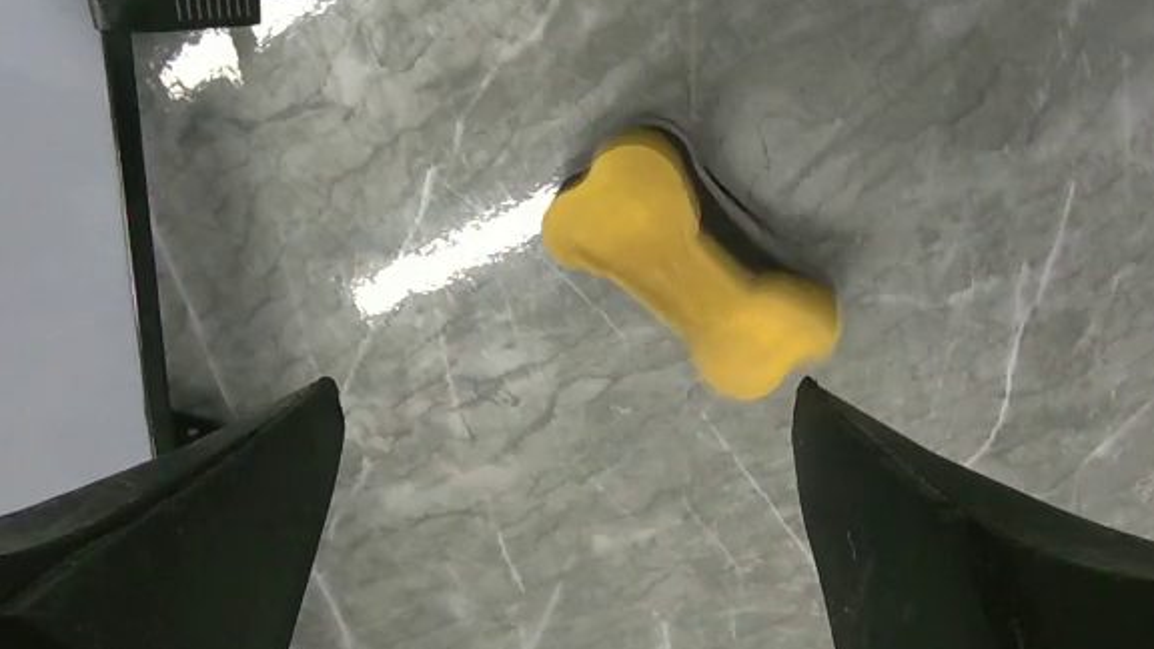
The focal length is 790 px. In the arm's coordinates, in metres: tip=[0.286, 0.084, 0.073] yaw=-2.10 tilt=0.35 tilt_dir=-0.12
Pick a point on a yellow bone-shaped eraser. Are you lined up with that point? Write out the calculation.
Yellow bone-shaped eraser: pixel (692, 267)
Where the gripper would land: (597, 284)
Gap right in the picture ≈ 0.022 m
Gap up in the picture ≈ 0.007 m
Picture right, in the arm's axes = (cos(yaw), sin(yaw)) = (cos(-2.10), sin(-2.10)) = (-0.505, -0.863)
Picture up, in the arm's axes = (-sin(yaw), cos(yaw)) = (0.863, -0.505)
Move = gap right * picture right + gap up * picture up = 0.022 * (-0.505, -0.863) + 0.007 * (0.863, -0.505) = (-0.005, -0.023) m
Target = tip + move = (0.286, 0.084) + (-0.005, -0.023) = (0.281, 0.061) m
Length of the move = sqrt((-0.005)^2 + (-0.023)^2) = 0.024 m
Lined up (within 0.02 m)? 0.024 >= 0.02, so no
